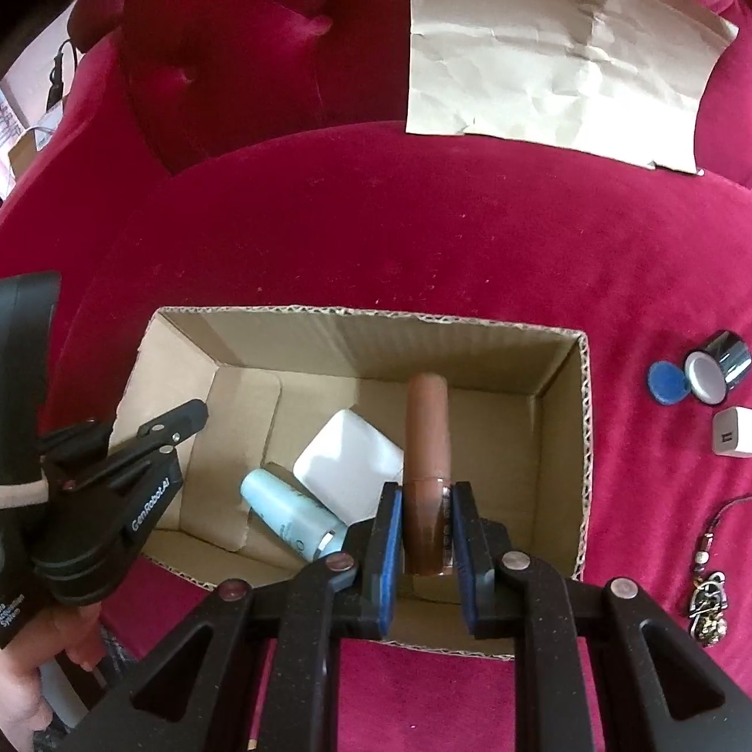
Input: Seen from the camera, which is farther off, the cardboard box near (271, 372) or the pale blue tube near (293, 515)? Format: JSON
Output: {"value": "cardboard box"}
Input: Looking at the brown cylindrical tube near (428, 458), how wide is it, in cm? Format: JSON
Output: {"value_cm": 1.6}
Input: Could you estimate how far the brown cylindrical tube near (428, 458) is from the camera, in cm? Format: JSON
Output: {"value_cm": 11.5}
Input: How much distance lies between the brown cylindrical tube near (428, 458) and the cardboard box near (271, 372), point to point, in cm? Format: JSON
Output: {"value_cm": 13.2}
